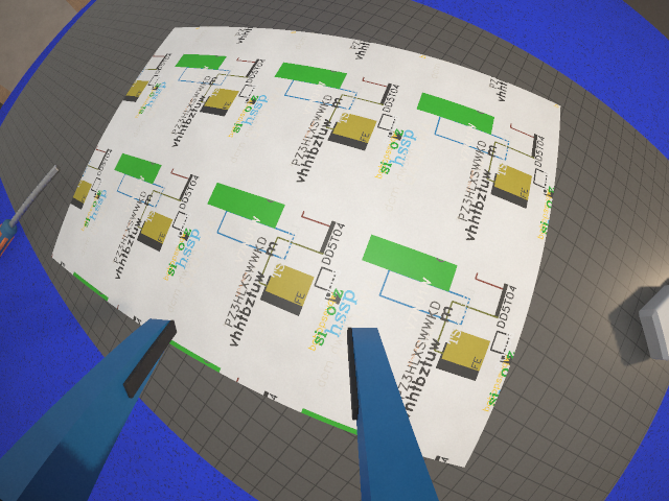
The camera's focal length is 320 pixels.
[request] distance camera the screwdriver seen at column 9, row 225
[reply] 18.0 cm
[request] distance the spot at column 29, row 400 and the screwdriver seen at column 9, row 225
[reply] 14.9 cm
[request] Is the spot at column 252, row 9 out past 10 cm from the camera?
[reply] yes
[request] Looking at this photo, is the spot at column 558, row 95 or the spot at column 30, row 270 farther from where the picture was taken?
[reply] the spot at column 30, row 270
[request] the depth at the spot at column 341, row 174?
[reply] 15.9 cm
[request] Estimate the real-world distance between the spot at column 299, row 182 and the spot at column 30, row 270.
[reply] 23.4 cm
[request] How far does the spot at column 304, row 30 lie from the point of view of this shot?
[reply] 18.3 cm
